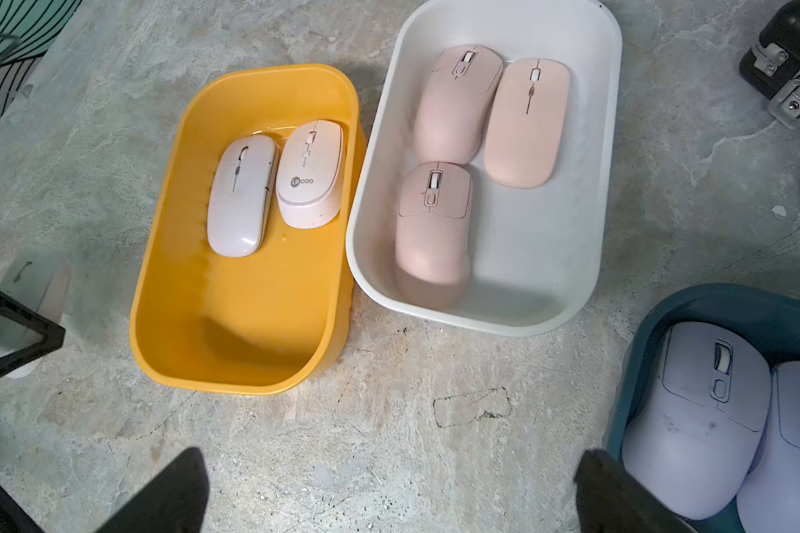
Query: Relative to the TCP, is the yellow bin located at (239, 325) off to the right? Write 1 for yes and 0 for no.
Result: 0
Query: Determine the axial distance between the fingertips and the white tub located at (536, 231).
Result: 23.5 centimetres
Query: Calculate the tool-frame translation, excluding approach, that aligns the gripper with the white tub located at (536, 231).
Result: 12.0 centimetres right; 5.1 centimetres down
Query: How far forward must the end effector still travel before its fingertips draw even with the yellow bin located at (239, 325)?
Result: 22.8 centimetres
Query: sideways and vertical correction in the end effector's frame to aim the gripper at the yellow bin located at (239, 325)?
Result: 12.7 centimetres left; 13.3 centimetres down
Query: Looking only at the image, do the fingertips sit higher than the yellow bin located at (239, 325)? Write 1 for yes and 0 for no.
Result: 0
